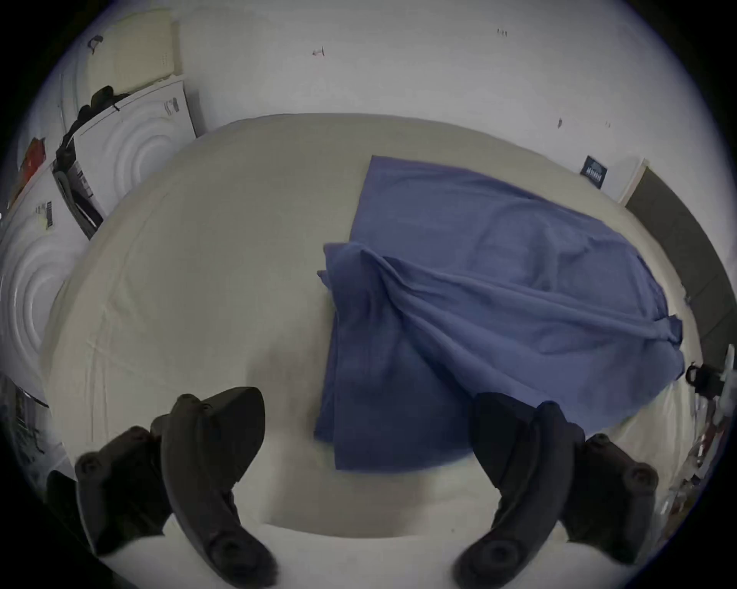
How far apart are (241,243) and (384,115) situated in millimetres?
746

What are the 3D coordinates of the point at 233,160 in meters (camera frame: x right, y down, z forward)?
(-0.265, -0.264, 0.316)

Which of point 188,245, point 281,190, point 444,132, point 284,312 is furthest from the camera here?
point 444,132

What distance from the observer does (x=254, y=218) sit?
19.7 cm

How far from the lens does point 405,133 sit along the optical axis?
404 mm

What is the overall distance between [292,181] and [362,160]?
10.9cm

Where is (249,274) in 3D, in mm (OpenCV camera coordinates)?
(-94, -17, 155)

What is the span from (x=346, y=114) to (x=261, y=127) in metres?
0.29

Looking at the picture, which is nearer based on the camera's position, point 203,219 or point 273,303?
point 273,303

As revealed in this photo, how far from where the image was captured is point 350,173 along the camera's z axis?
25.3 cm

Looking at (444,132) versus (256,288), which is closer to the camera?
(256,288)

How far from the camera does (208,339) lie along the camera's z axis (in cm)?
12.7

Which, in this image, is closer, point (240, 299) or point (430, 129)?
point (240, 299)

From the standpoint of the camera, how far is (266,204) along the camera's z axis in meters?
0.21

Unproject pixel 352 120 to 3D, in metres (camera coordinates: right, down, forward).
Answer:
(-0.048, -0.501, 0.490)

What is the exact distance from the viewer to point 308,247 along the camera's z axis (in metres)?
0.17

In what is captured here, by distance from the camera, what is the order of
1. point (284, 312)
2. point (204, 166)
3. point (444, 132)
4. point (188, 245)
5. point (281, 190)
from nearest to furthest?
1. point (284, 312)
2. point (188, 245)
3. point (281, 190)
4. point (204, 166)
5. point (444, 132)

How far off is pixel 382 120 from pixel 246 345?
66.6cm

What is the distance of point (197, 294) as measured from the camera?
145 mm

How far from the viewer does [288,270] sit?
6.21 inches

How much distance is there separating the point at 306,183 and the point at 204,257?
0.476 feet

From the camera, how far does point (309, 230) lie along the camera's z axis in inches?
7.22

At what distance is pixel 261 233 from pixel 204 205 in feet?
0.46
